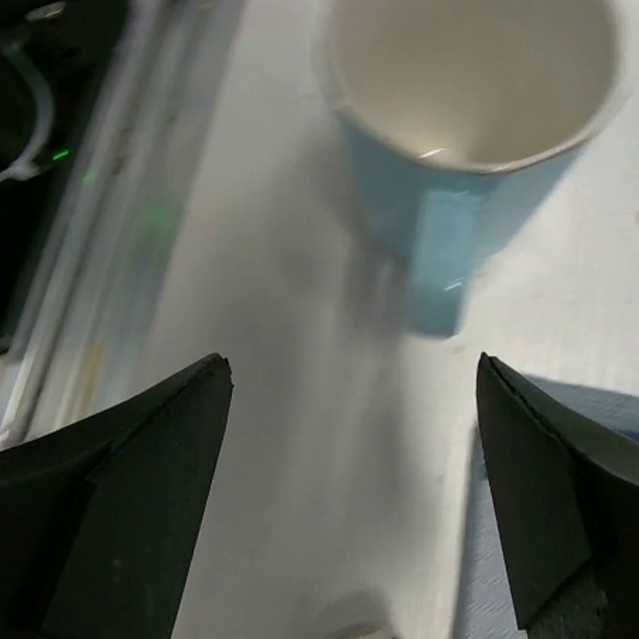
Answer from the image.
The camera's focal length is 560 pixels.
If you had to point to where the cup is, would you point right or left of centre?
right
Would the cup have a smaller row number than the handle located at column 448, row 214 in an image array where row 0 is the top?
yes
